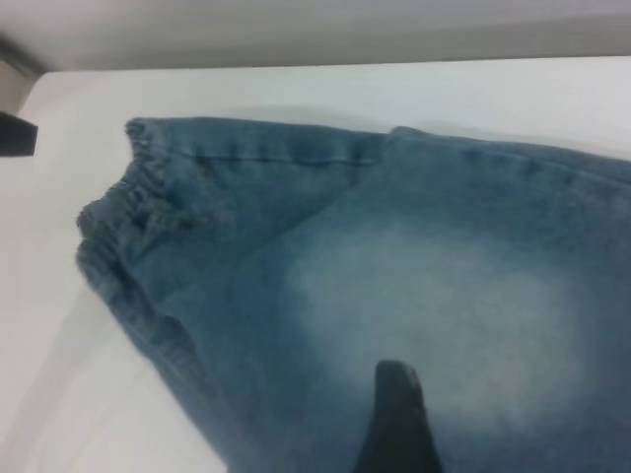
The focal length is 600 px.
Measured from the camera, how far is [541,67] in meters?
0.39

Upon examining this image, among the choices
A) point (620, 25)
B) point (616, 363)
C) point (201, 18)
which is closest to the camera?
point (616, 363)

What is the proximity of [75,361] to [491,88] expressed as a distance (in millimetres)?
412

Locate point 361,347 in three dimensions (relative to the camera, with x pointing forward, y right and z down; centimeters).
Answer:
(33.2, 2.8, 5.9)

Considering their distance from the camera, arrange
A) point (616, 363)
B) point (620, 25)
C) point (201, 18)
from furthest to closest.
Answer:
point (201, 18) → point (620, 25) → point (616, 363)

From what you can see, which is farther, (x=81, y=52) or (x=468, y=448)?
(x=81, y=52)

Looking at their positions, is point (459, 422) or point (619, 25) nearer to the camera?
point (459, 422)

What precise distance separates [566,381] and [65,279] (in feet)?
1.57

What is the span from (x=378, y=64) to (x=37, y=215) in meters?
0.43

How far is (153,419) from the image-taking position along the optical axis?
0.46m

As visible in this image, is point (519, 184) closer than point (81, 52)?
Yes

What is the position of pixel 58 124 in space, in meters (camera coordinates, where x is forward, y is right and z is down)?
(0.750, -0.312, -0.145)

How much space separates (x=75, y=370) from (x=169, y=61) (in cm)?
38.3

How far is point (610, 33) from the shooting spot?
0.41m

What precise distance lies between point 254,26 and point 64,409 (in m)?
0.40

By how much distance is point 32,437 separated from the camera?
1.723ft

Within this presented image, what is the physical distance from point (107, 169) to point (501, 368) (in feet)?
1.59

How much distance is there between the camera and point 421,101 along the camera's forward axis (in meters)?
0.44

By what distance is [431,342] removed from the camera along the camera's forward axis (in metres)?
0.32

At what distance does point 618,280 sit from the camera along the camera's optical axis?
0.30 metres

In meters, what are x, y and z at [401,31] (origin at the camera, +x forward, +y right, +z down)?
(0.514, 0.078, -0.180)

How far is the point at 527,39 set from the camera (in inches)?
17.75

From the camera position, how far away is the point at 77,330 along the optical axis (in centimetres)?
55.3
